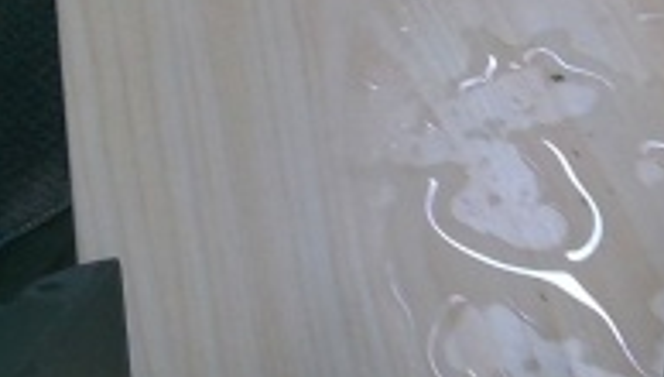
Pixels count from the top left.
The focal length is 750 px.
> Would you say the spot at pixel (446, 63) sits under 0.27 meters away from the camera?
yep
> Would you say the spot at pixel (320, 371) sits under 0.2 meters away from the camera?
yep
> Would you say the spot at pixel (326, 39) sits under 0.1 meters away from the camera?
nope
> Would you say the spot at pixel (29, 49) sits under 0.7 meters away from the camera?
yep
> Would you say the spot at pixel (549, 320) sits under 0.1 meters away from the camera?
nope
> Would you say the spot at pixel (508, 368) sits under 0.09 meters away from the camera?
nope
